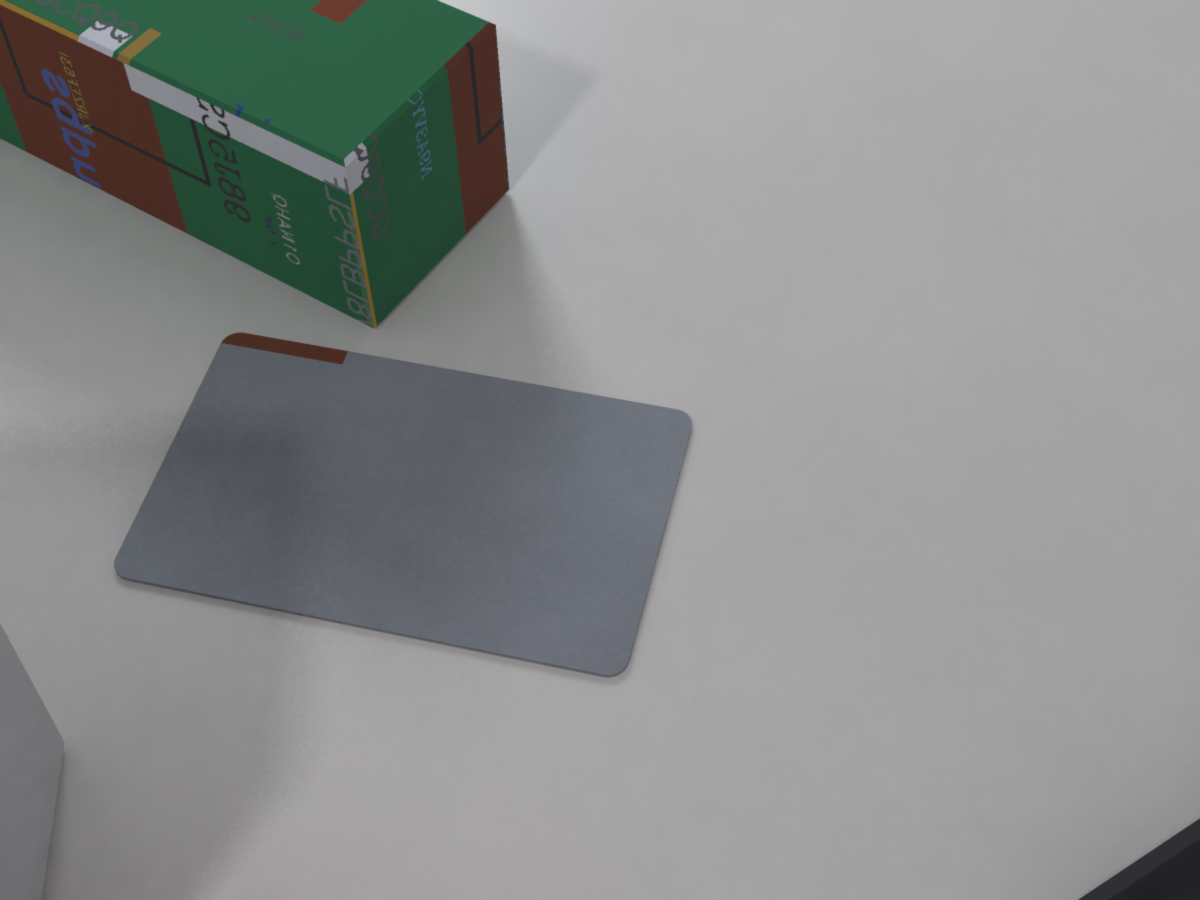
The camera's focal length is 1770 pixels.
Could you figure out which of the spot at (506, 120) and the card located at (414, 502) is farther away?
The spot at (506, 120).
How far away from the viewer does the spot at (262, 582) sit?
Approx. 28.6 centimetres.
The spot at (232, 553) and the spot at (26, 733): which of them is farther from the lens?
The spot at (232, 553).
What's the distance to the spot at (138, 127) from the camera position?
Approx. 31.7 centimetres.
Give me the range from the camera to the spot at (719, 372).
Approx. 31.2 centimetres.
